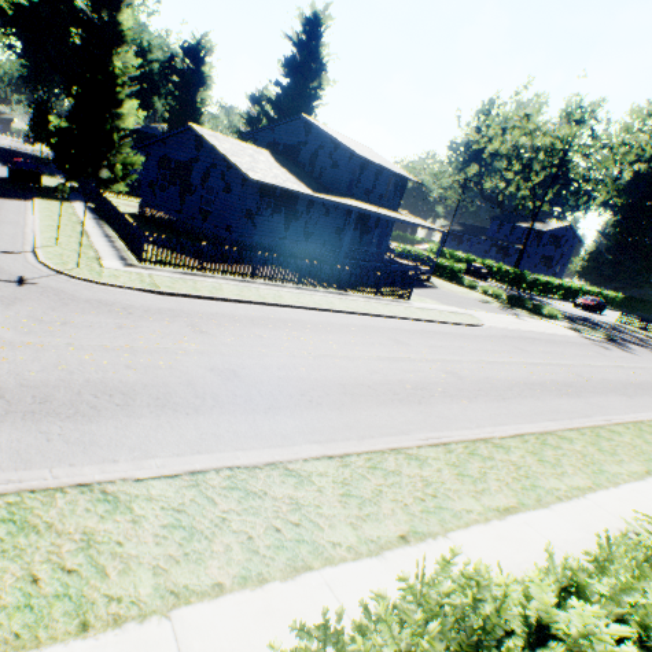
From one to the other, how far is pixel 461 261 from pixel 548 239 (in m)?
22.0

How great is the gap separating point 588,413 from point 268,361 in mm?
10389

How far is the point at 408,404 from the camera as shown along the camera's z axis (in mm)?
11083

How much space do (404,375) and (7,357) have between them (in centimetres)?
978

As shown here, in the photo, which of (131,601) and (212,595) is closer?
(131,601)

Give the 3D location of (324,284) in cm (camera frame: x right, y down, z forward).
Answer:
(-14, -210, 2196)

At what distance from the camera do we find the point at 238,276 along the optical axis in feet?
62.8

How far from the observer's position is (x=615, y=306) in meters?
69.9

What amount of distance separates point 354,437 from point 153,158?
2835cm

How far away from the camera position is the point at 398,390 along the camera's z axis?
11771 millimetres

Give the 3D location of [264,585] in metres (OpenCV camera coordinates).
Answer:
(-0.68, 2.78, 4.77)

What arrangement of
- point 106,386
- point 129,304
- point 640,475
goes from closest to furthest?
point 106,386
point 640,475
point 129,304

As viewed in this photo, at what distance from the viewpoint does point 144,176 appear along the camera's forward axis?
3043 centimetres

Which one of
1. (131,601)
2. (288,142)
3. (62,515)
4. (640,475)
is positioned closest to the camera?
(131,601)

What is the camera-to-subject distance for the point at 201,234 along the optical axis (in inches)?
1164

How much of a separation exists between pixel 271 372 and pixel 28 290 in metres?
6.85

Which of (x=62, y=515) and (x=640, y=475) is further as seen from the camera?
(x=640, y=475)

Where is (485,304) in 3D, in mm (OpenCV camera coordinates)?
(11824, -1730, 34259)

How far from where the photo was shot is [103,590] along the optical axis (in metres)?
4.11

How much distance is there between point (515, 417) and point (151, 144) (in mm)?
28969

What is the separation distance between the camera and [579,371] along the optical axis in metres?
20.3

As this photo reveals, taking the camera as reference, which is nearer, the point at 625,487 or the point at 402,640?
the point at 402,640

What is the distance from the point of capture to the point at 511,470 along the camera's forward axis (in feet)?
29.8
